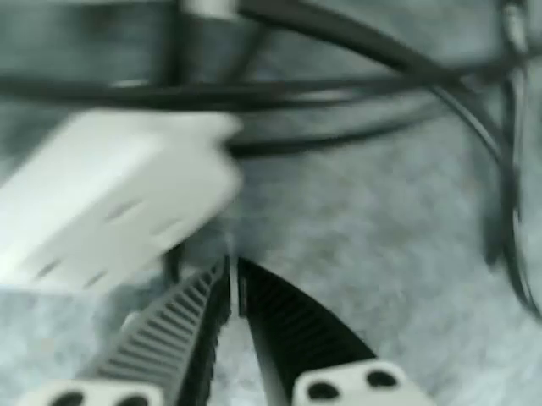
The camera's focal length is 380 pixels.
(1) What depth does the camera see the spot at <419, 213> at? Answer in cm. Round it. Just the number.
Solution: 12
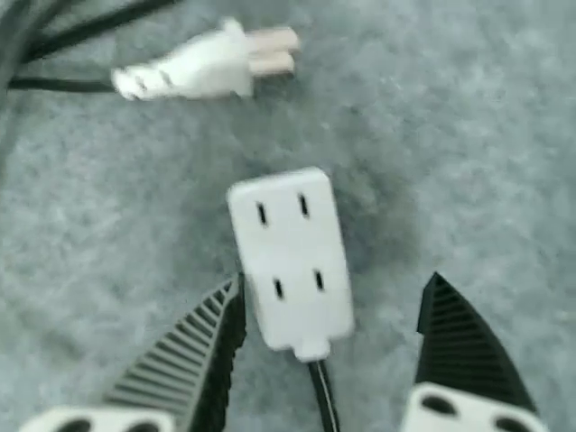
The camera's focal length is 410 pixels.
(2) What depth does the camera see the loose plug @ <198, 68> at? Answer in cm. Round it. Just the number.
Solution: 12
